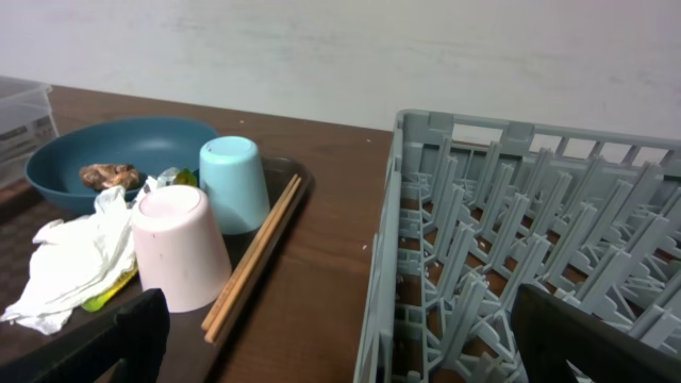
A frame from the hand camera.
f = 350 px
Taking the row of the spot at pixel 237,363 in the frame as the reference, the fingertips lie above it.
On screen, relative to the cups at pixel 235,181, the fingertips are lower.
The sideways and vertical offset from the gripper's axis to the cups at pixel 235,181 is 9.9 cm to the left and 5.9 cm down.
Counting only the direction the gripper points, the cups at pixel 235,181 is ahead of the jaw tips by 23.2 cm.
